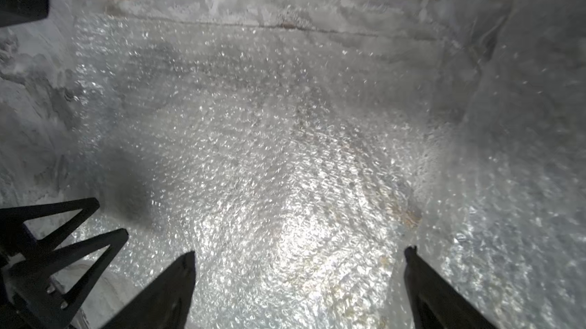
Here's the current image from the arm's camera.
The along-axis distance from the fingertips to the bubble wrap @ x=220, y=156 works out to 5.6 in.
The left-right offset of the bubble wrap @ x=220, y=156 with respect to the end effector is 3.5 in to the left.
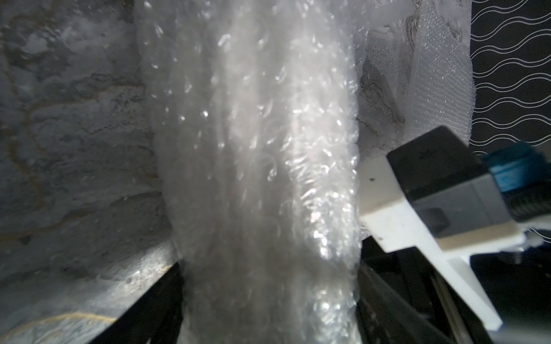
The left-right offset of the bubble wrap @ x=247, y=67 with respect to the end effector is 0.3 in to the left.
